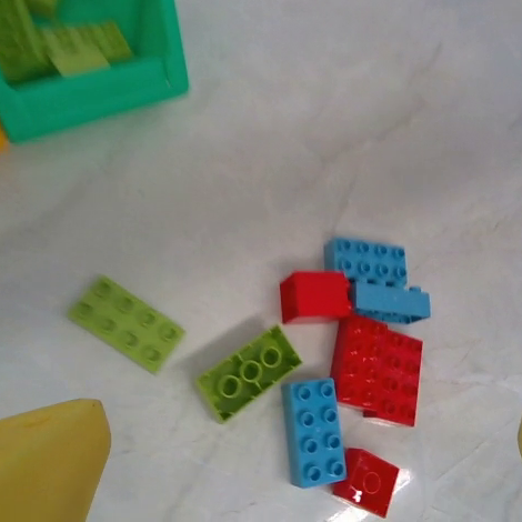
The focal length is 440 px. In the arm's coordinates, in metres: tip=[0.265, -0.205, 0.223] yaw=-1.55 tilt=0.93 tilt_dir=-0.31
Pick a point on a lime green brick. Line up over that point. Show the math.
Lime green brick: at (108, 311)
Going straight down, the gripper lands at: (179, 437)
Error right in the image: about -0.052 m
Error up in the image: about 0.070 m
Image right, in the arm's axes = (cos(yaw), sin(yaw)) = (cos(-1.55), sin(-1.55)) = (0.021, -1.000)
Image up, in the arm's axes = (-sin(yaw), cos(yaw)) = (1.000, 0.021)
Move = error right * image right + error up * image up = -0.052 * (0.021, -1.000) + 0.070 * (1.000, 0.021) = (0.069, 0.053) m
Target = tip + move = (0.265, -0.205) + (0.069, 0.053) = (0.334, -0.152) m
Length of the move = sqrt(0.069^2 + 0.053^2) = 0.087 m
Lined up before moving (within 0.02 m)? 0.087 >= 0.02, so no
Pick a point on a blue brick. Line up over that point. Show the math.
Blue brick: at (314, 447)
Going straight down, the gripper lands at: (179, 437)
Error right in the image: about 0.081 m
Error up in the image: about -0.007 m
Image right, in the arm's axes = (cos(yaw), sin(yaw)) = (cos(-1.55), sin(-1.55)) = (0.021, -1.000)
Image up, in the arm's axes = (-sin(yaw), cos(yaw)) = (1.000, 0.021)
Move = error right * image right + error up * image up = 0.081 * (0.021, -1.000) + (-0.007) * (1.000, 0.021) = (-0.005, -0.081) m
Target = tip + move = (0.265, -0.205) + (-0.005, -0.081) = (0.260, -0.286) m
Length of the move = sqrt((-0.005)^2 + (-0.081)^2) = 0.081 m
Lined up before moving (within 0.02 m)? 0.081 >= 0.02, so no
